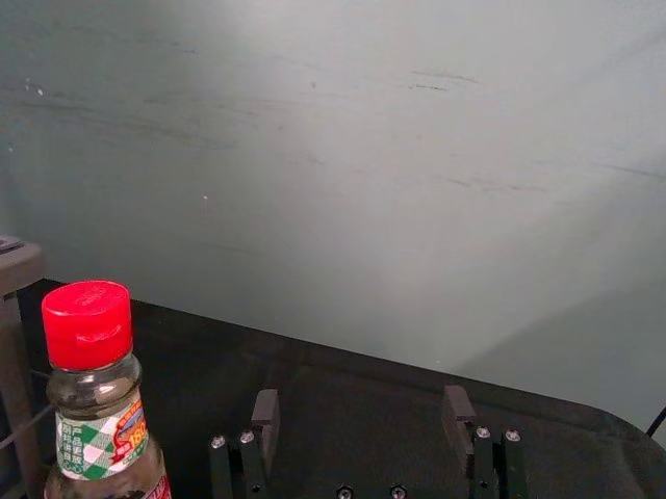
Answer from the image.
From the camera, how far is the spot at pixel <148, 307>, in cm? Roughly 45.5 cm.
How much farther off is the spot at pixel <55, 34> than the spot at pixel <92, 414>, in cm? Just about 52.8 cm.
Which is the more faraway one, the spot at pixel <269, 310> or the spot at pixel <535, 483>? The spot at pixel <269, 310>, I'd say.
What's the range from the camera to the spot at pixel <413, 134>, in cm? Roughly 62.5 cm.
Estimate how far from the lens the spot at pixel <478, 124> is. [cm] It's about 60.2 cm away.
